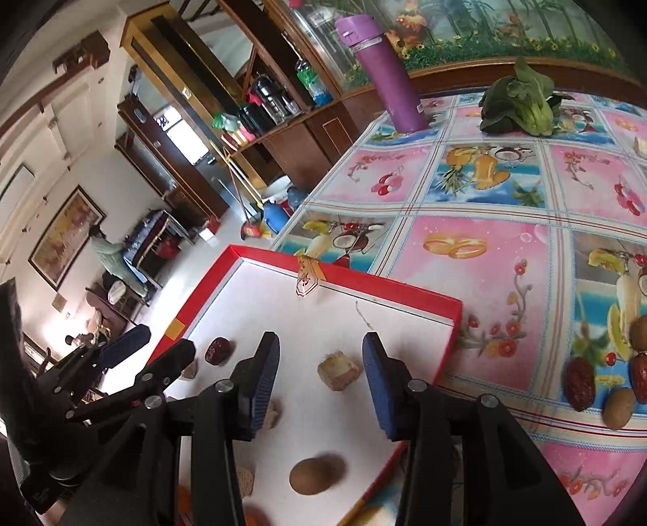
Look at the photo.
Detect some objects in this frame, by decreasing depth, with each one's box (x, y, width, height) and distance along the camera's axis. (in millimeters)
- green plastic bottle: [296, 58, 37, 48], 1034 mm
- red and white box: [150, 246, 312, 280], 258 mm
- dried red date: [205, 337, 27, 28], 204 mm
- beige dried chunk: [262, 400, 18, 30], 148 mm
- beige dried chunk: [317, 351, 44, 40], 133 mm
- brown oval nut: [289, 458, 45, 37], 100 mm

